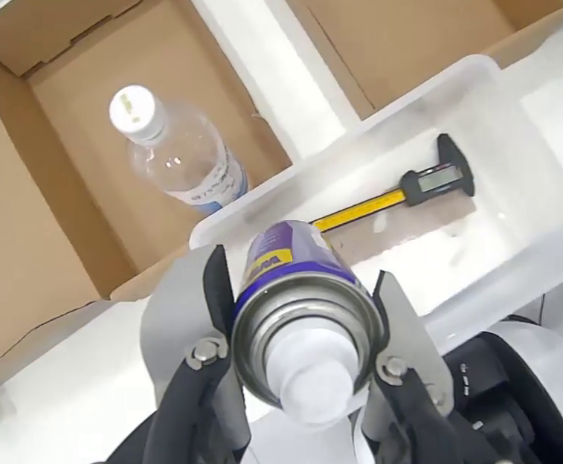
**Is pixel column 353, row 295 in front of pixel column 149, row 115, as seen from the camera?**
Yep.

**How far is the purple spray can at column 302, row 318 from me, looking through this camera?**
~9.8 cm.

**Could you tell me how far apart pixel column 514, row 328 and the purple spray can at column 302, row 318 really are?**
~86.5 cm.

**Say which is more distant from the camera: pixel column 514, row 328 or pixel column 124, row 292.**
Pixel column 514, row 328.

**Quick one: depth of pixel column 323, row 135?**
~40.6 cm.

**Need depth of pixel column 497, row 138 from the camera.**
~33.1 cm.

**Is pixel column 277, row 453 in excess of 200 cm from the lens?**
Nope.

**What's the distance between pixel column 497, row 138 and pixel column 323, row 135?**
~17.6 cm.

